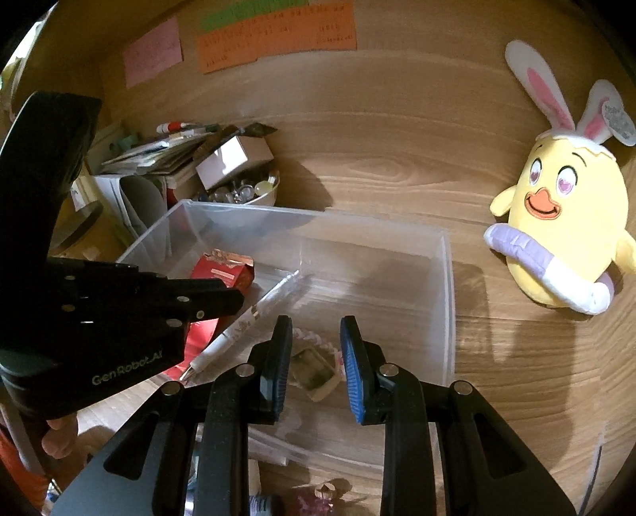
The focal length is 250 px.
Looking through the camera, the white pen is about 20.3 cm away.
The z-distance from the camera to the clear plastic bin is 20.5 cm.
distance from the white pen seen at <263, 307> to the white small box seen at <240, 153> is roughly 16.6 cm
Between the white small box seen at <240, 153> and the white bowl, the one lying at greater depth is the white bowl.
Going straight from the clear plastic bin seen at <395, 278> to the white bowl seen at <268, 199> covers 16.8 cm.
